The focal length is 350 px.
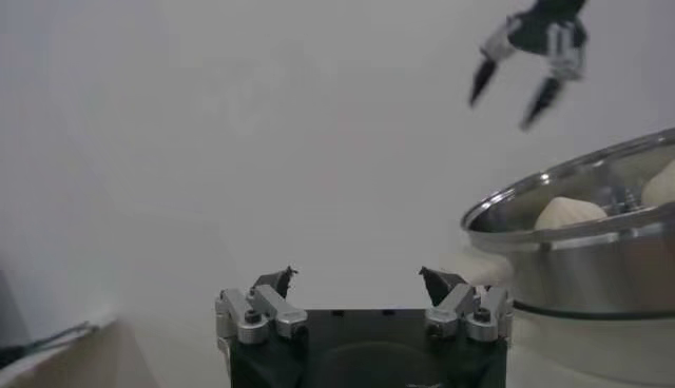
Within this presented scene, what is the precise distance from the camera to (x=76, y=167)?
708 millimetres

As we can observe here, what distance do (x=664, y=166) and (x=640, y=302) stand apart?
0.274 metres

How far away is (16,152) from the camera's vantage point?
0.708 m

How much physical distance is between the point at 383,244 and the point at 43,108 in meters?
0.746

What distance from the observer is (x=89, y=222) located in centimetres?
71.2

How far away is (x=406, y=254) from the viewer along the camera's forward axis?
698mm

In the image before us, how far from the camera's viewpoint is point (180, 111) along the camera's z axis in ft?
2.301

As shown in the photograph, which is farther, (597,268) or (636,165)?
(636,165)

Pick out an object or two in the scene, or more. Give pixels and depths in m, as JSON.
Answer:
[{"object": "steamer", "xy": [591, 263], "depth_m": 0.242}]

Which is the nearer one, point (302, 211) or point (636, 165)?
point (636, 165)

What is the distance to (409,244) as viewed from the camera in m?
0.698

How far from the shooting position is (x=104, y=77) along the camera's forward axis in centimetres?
70.2

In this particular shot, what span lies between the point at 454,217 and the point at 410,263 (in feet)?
0.411

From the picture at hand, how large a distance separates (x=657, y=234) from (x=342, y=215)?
520 mm

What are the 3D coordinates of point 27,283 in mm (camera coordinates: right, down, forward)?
(-645, 173, 718)

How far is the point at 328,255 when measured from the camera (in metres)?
0.702

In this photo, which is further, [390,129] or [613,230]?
[390,129]

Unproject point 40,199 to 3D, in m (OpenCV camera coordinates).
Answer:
(-0.614, 0.000, 0.712)
